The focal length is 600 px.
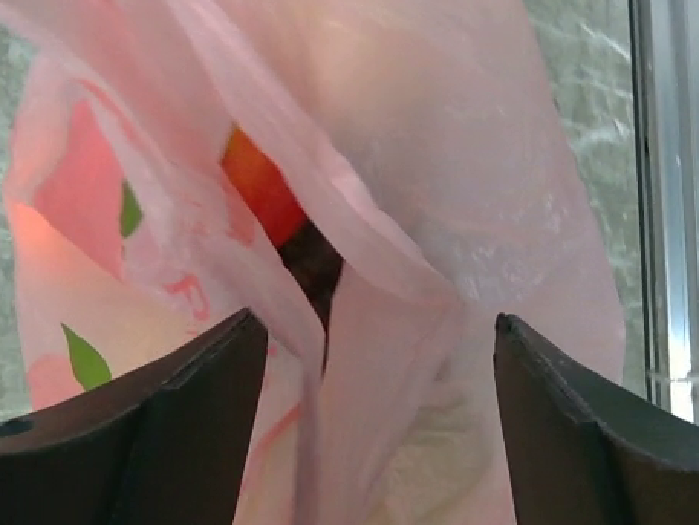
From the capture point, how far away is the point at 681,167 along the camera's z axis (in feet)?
0.981

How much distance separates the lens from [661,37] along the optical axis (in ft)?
0.993

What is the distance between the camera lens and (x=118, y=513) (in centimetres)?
7.8

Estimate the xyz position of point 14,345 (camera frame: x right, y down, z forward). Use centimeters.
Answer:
(-16.4, 4.1, 30.9)

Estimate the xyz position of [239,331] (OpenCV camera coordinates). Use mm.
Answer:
(-23, 15, 129)

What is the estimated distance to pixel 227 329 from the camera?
0.130m

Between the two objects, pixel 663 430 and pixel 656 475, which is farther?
pixel 663 430

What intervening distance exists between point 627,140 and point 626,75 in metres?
0.035

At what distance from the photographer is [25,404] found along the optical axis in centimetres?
30.7

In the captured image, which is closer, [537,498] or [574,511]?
[574,511]

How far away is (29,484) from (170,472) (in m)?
0.035

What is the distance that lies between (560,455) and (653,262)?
0.248 m

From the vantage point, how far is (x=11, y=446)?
0.068 metres

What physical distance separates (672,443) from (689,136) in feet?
0.926

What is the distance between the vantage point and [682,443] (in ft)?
0.233

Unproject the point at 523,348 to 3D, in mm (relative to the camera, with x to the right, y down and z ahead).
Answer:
(35, 17, 118)

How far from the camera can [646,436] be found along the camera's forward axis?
74mm

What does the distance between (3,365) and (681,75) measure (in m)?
0.377

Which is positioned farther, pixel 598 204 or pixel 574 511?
pixel 598 204

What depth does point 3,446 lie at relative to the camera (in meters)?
0.067

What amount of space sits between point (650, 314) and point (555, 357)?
0.221 m

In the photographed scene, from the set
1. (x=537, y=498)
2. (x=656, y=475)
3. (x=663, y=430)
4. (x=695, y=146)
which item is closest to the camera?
(x=656, y=475)

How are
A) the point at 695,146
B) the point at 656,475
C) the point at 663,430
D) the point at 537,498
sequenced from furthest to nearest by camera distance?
the point at 695,146 > the point at 537,498 > the point at 663,430 > the point at 656,475
